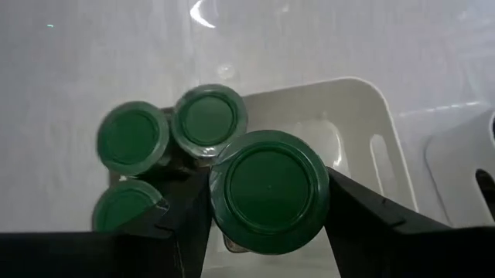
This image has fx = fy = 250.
After turning this image 90 degrees to the right, is the white tray at pixel (332, 112) in the top or bottom half? -> bottom
Would the horizontal pixel coordinate of the centre be smaller than that of the white tray at pixel (332, 112)? -> yes
